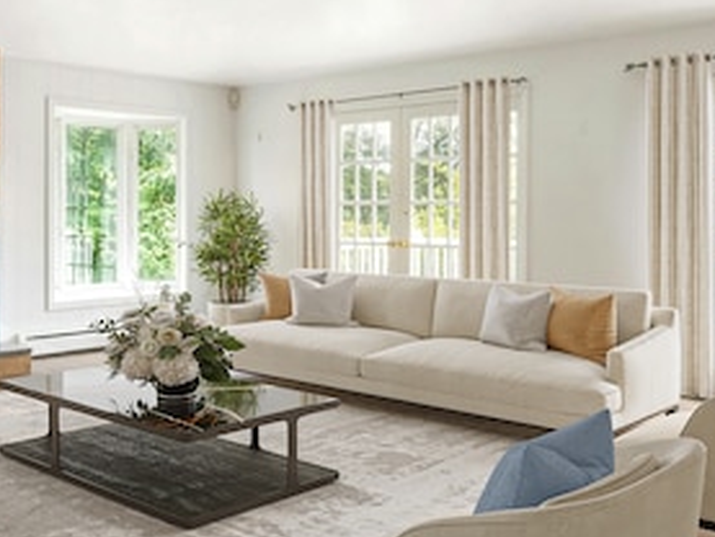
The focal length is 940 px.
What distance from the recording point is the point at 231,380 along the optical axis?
4651 mm

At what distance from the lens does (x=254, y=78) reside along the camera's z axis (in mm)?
8795

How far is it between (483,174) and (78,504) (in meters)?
4.50

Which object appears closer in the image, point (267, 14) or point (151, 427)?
point (151, 427)

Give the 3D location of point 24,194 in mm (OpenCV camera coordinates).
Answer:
(-2746, -602, 7614)

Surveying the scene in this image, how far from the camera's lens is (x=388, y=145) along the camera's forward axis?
26.7 ft

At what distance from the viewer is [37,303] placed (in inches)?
304

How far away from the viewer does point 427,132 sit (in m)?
7.87

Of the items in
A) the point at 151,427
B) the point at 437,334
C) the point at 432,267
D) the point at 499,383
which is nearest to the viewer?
the point at 151,427

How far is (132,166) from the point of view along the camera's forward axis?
8730mm

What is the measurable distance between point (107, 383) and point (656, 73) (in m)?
4.18

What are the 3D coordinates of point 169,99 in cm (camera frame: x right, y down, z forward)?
(-175, -155, 869)

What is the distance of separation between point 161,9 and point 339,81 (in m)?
2.82

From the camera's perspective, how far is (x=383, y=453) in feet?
15.5

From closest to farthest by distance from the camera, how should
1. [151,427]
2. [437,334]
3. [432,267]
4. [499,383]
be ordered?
[151,427]
[499,383]
[437,334]
[432,267]

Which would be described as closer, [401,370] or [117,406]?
[117,406]

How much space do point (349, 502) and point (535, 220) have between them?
12.5ft

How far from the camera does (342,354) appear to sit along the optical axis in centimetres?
590

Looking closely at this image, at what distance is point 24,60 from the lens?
752 cm

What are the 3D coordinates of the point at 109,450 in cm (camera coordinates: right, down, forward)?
(-122, 89, 448)

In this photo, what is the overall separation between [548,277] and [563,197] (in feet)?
1.96

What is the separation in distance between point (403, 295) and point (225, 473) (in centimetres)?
267

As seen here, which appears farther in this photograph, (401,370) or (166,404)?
(401,370)
